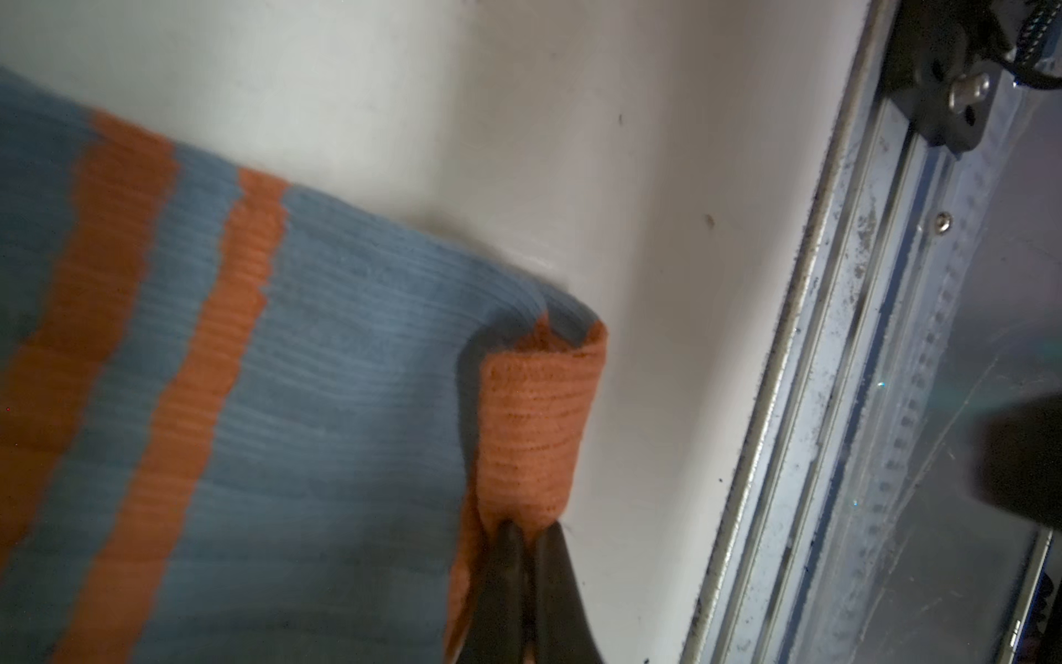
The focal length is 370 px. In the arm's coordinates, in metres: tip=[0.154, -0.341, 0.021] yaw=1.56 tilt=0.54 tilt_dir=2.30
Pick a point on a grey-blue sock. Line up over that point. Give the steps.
Grey-blue sock: pixel (344, 373)
Spot straight below the gripper: (511, 520)
Gap right in the image ≈ -0.039 m
Gap up in the image ≈ 0.045 m
Image right, in the arm's axes = (cos(yaw), sin(yaw)) = (cos(1.56), sin(1.56)) = (0.011, 1.000)
Image up, in the arm's axes = (-sin(yaw), cos(yaw)) = (-1.000, 0.011)
Move = gap right × image right + gap up × image up = -0.039 × (0.011, 1.000) + 0.045 × (-1.000, 0.011) = (-0.045, -0.039) m
Target = tip + move = (0.154, -0.341) + (-0.045, -0.039) = (0.109, -0.380) m
Distance to move = √((-0.045)² + (-0.039)²) = 0.060 m
Lined up to begin with (within 0.02 m)? 0.060 ≥ 0.02, so no
